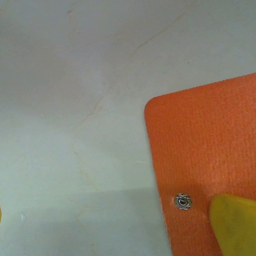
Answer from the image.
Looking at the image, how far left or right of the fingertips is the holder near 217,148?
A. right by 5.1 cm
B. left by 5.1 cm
A.
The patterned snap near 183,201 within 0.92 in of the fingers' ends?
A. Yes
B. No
B.
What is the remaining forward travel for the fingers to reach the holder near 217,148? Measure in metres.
0.011 m
